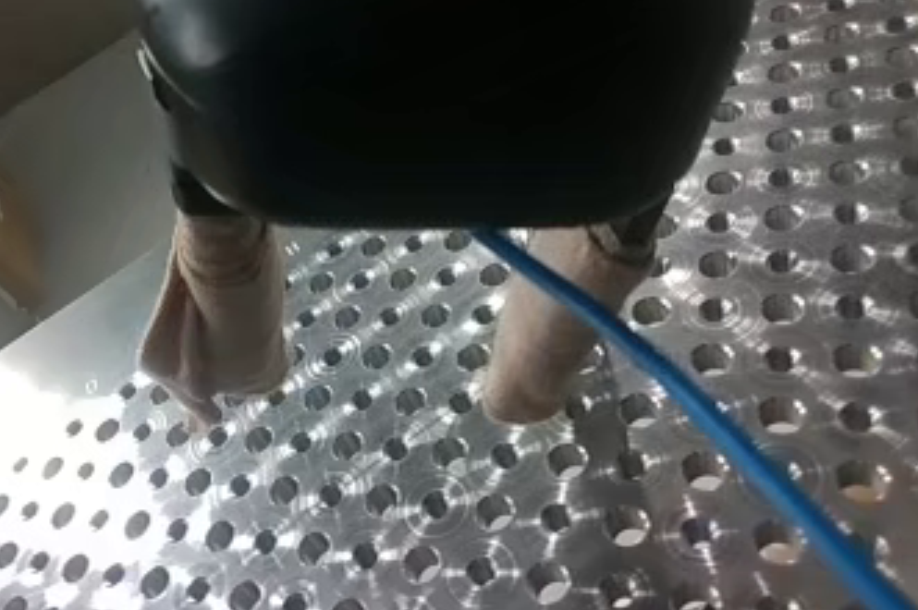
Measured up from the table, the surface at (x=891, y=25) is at 0.0 cm.
